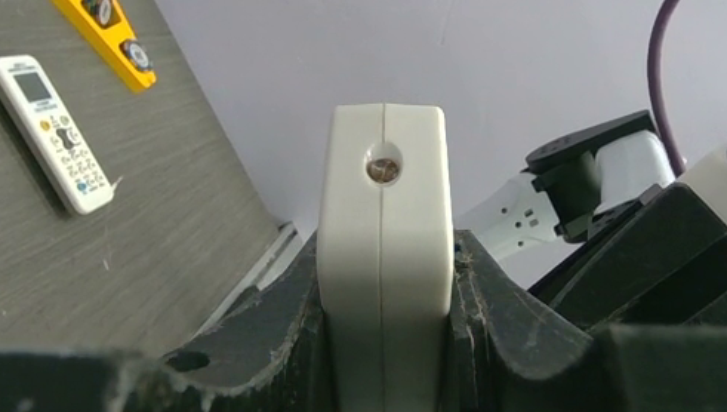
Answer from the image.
Which has the larger depth value, the surface at (274, 399) or the surface at (690, 117)?
Answer: The surface at (690, 117)
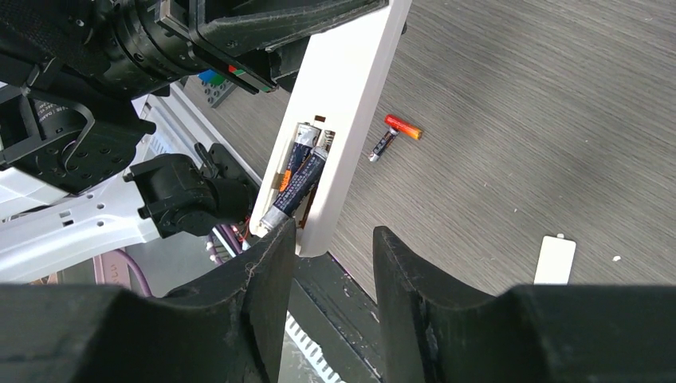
Which has the larger depth value, the surface at (433, 165) or the surface at (229, 354)?
Answer: The surface at (433, 165)
